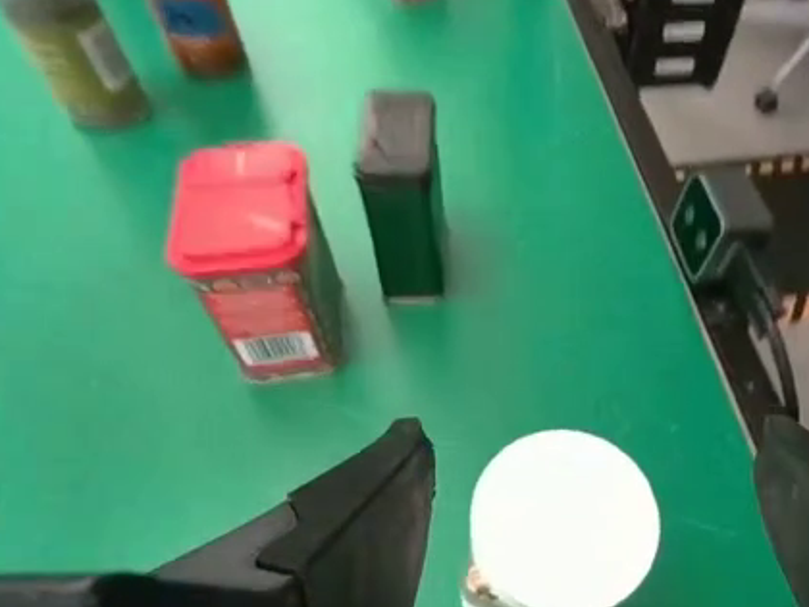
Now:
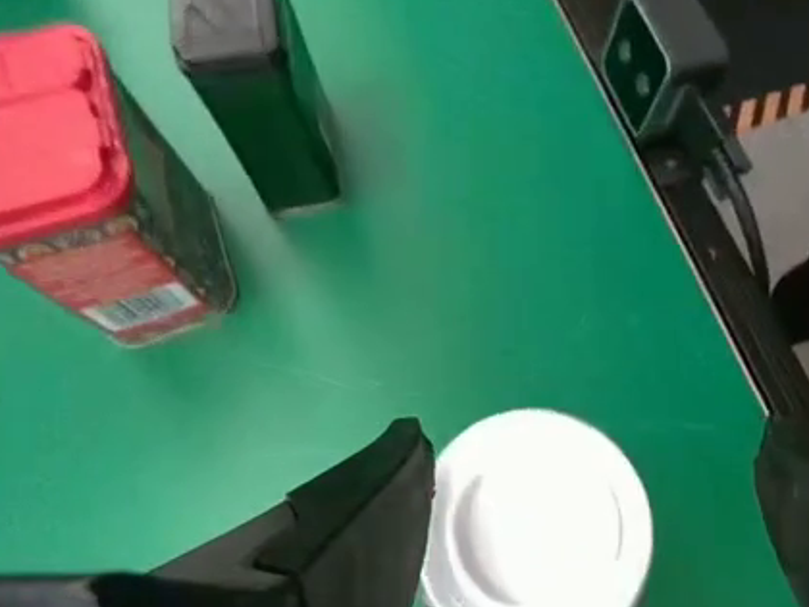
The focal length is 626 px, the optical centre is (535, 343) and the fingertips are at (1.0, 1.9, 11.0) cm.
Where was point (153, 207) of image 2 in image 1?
[309, 273]
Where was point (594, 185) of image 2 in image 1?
[652, 316]
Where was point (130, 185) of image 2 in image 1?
[303, 251]
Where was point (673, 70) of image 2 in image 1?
[726, 229]
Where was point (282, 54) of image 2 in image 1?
[428, 179]
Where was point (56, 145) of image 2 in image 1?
[262, 216]
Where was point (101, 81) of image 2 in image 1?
[300, 180]
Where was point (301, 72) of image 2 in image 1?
[436, 197]
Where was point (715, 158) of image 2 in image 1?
[757, 303]
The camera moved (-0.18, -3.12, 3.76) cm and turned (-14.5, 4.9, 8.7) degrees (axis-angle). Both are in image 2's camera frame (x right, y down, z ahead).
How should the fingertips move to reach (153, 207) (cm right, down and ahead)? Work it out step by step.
Same point in image 1: (309, 273)
Lens distortion: small
Corrected for the turn = (309, 273) rotated by (14.5, -4.9, -8.7) degrees = (210, 143)
Parallax in y = 143 - 207 = -64 px
Pixels from centre = 143 - 343 = -200 px
Depth = (focal length * move down - pixels from centre * move ahead) / parallax = (626 * (-3.12) - (-200) * 3.76) / (-64) = (-1953.12 - (-752)) / (-64) = -1201.12 / (-64) = 18.8 cm
Right of the camera: about -11.6 cm
Down from the camera: about -4.2 cm
From the fingertips = (right, down, depth) - fingertips = (-11.6, -4.2, 18.8) - (1.0, 1.9, 11.0) = (-12.6, -6.1, 7.8) cm
Between the fingers? no
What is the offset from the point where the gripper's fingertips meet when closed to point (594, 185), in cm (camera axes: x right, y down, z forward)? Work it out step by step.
Same point in image 1: (652, 316)
Lens distortion: small
Corrected for the turn = (652, 316) rotated by (14.5, -4.9, -8.7) degrees = (584, 140)
Parallax in y = 140 - 185 = -45 px
Pixels from centre = 140 - 343 = -203 px
Depth = (focal length * move down - pixels from centre * move ahead) / parallax = (626 * (-3.12) - (-203) * 3.76) / (-45) = (-1953.12 - (-763.28)) / (-45) = -1189.84 / (-45) = 26.4 cm
Right of the camera = (x - centre x) * depth / focal length = (594 - 535) * 26.4 / 626 = 2.5 cm
Down from the camera = (y - centre y) * depth / focal length = (185 - 343) * 26.4 / 626 = -6.7 cm
From the fingertips = (right, down, depth) - fingertips = (2.5, -6.7, 26.4) - (1.0, 1.9, 11.0) = (1.5, -8.6, 15.4) cm
Between the fingers? no
